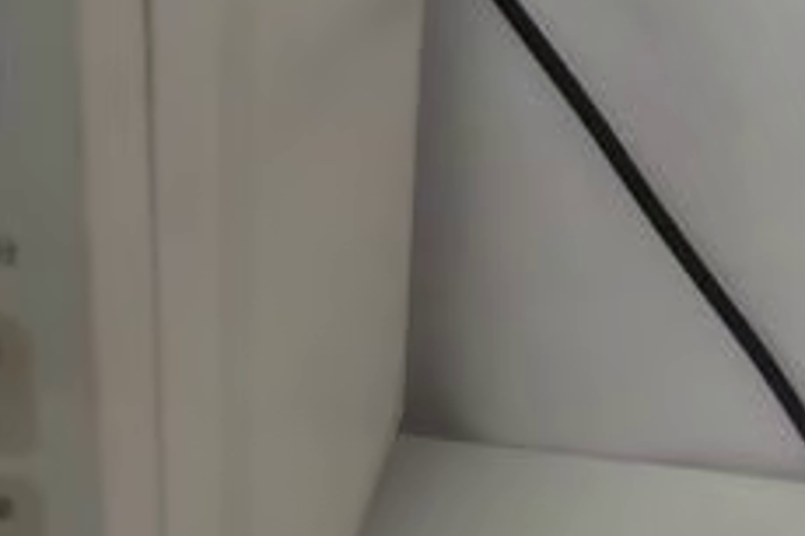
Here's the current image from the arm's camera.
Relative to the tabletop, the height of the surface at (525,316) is 0.054 m.
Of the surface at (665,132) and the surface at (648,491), the surface at (665,132) is higher.
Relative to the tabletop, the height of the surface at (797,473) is 0.000 m.
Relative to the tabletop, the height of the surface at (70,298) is 0.183 m.
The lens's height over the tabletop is 0.256 m.
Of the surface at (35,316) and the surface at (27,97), the surface at (35,316) is lower.
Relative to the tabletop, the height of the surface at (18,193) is 0.197 m.
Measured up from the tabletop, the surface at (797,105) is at 0.139 m.
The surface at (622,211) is 0.098 m above the tabletop.
